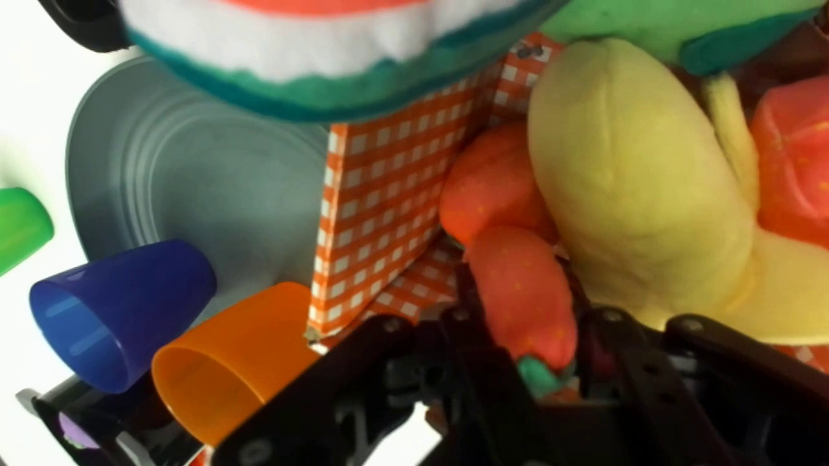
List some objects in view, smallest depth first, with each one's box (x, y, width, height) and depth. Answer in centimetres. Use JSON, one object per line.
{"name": "yellow plush banana", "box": [528, 39, 301, 306], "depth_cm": 11.7}
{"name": "green plush toy", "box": [540, 0, 284, 76], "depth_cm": 12.1}
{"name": "orange checkered box", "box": [306, 34, 254, 314], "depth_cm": 17.0}
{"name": "blue plastic cup", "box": [30, 240, 187, 154], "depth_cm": 24.9}
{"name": "orange plastic cup", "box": [152, 283, 167, 164], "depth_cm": 27.7}
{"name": "gray plastic bowl", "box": [66, 57, 262, 265], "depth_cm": 29.5}
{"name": "black plastic object", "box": [21, 375, 182, 91], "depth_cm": 33.2}

